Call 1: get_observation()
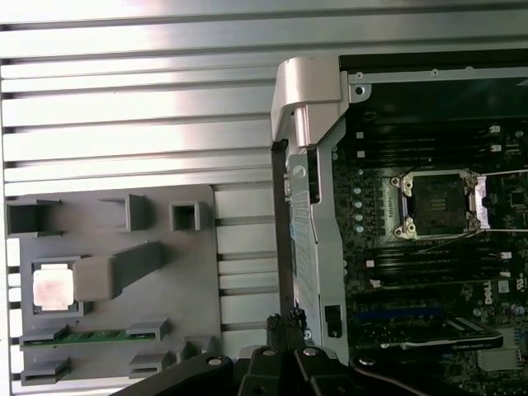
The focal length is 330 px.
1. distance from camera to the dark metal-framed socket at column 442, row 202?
about 35.6 cm
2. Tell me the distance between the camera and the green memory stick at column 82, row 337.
about 34.4 cm
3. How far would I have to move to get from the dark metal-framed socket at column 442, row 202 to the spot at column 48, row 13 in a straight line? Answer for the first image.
about 49.7 cm
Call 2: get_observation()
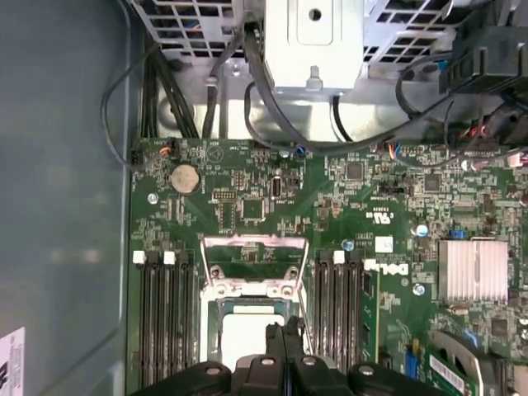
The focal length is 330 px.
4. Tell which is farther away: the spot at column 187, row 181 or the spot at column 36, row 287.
the spot at column 187, row 181
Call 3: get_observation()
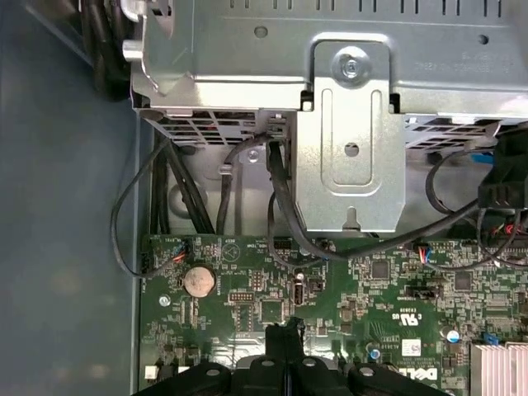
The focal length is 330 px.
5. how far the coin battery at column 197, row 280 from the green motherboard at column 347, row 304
about 10.4 cm
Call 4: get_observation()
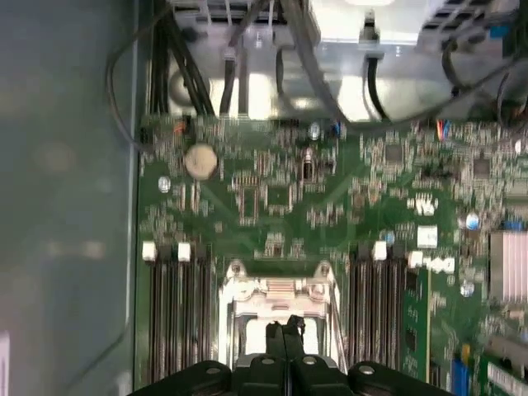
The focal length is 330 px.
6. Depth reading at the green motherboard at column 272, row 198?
about 20.9 cm
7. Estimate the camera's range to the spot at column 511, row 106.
about 21.6 cm
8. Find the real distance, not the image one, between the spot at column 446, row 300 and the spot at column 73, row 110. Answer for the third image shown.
about 25.1 cm
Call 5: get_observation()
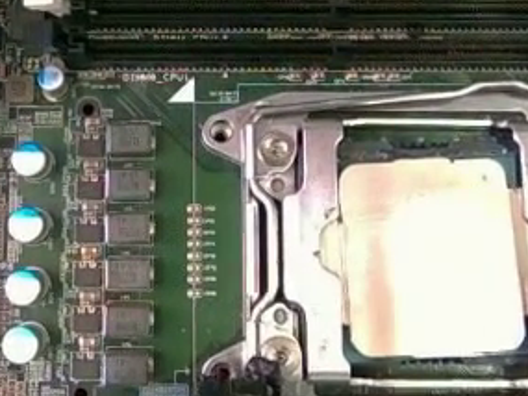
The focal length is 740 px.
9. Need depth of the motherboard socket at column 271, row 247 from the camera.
about 17.1 cm
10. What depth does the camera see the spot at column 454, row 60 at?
about 18.4 cm
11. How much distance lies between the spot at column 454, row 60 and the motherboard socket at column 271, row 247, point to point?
about 6.5 cm
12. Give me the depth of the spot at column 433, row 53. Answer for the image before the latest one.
about 22.7 cm
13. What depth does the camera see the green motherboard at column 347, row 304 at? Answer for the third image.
about 22.4 cm
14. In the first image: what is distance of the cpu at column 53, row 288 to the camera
about 34.5 cm
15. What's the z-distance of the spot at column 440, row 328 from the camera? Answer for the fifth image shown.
about 16.9 cm
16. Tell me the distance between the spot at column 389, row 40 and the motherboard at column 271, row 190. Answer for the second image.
about 12.8 cm
